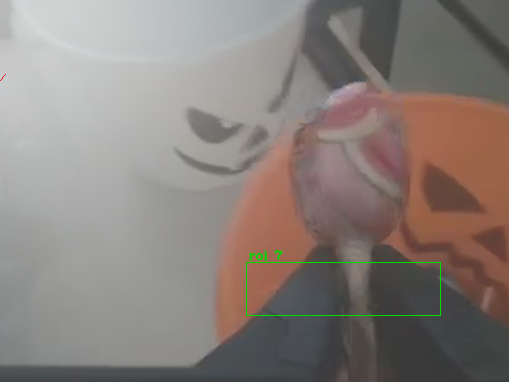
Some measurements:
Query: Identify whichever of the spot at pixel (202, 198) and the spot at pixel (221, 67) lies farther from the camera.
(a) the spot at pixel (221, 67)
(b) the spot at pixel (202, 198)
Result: b
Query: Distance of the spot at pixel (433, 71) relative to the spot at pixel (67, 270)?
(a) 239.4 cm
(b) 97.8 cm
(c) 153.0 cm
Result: c
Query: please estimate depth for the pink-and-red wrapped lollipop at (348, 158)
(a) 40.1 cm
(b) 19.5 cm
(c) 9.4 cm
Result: c
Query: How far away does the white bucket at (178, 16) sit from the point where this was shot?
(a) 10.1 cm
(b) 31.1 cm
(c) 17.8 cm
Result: b
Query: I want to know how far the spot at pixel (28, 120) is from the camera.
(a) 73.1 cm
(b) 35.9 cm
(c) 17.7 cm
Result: b
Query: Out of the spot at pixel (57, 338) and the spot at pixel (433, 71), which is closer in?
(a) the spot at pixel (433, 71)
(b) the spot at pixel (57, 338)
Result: b
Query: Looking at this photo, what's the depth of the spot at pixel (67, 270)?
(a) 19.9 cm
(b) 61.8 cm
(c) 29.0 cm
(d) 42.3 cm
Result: c
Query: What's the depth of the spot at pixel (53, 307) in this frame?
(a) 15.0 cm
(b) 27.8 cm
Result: b
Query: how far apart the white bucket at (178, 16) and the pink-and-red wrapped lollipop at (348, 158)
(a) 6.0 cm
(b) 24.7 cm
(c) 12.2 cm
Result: b
